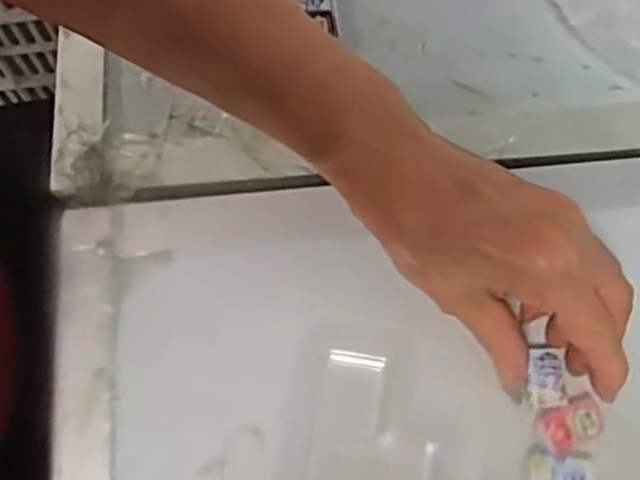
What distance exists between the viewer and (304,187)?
1.246ft

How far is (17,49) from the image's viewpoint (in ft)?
3.116

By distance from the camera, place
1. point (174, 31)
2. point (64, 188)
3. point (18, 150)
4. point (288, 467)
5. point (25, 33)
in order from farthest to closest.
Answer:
point (25, 33), point (18, 150), point (64, 188), point (288, 467), point (174, 31)

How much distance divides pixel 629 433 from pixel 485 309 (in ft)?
0.301

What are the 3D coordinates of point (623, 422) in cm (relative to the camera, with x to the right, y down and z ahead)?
(13.2, 7.9, 33.7)

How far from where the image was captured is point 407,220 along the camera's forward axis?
0.289 metres

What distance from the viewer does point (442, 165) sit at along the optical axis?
296 mm

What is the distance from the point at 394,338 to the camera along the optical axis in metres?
0.352

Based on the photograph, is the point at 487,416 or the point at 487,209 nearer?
the point at 487,209

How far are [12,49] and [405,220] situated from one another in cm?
80.2

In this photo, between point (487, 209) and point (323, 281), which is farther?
point (323, 281)

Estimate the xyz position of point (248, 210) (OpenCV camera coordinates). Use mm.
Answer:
(-34, -14, 378)

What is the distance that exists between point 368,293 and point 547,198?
0.325 ft

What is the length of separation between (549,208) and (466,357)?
0.086 meters

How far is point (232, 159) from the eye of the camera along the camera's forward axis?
0.390 meters

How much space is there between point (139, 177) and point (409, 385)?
165 mm

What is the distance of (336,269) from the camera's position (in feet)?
1.192

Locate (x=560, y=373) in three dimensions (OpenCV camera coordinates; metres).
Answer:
(0.105, 0.058, 0.338)

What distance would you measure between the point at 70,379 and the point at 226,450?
3.03 inches

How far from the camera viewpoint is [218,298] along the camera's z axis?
0.363 m

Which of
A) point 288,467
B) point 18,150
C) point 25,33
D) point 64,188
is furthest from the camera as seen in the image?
point 25,33

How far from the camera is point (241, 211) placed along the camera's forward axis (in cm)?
37.9
